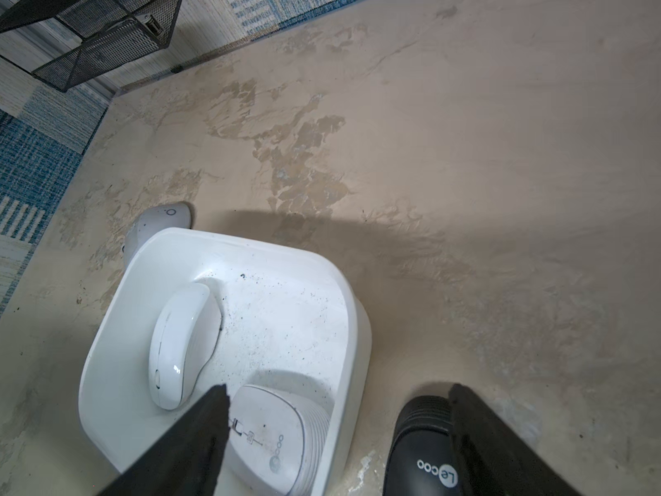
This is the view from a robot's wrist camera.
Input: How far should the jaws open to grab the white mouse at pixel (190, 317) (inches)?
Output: 2.3 inches.
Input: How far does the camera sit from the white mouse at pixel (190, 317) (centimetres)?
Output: 26.5 centimetres.
